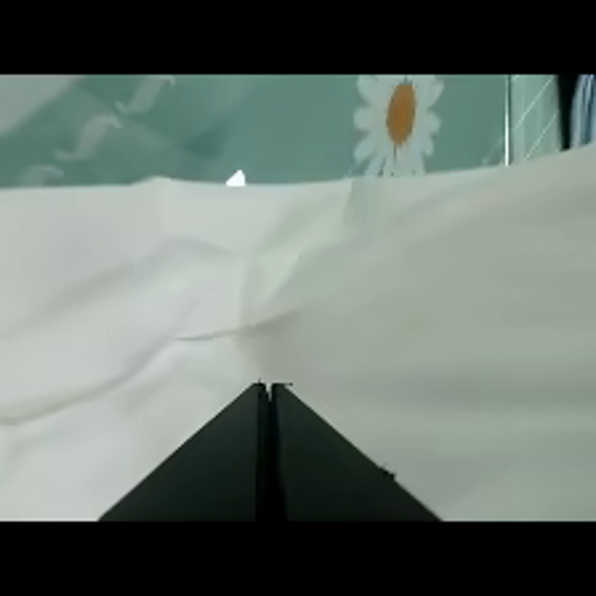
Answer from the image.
Query: Find the real distance, not the image one, between the spot at (115,235) and the spot at (118,176). Use a full sentence.
Result: The segment joining the spot at (115,235) and the spot at (118,176) has a length of 2.5 centimeters.
Query: How far is the spot at (33,278) located from the spot at (78,131)? Use a full sentence.
Result: The spot at (33,278) and the spot at (78,131) are 5.9 centimeters apart.
Query: Is the spot at (33,278) less than 10 centimeters out from the lens?
Result: nope
Query: camera to the spot at (78,283) distance pls
Use a full sentence.
Result: Seen from the camera, the spot at (78,283) lies at a depth of 26.5 centimeters.
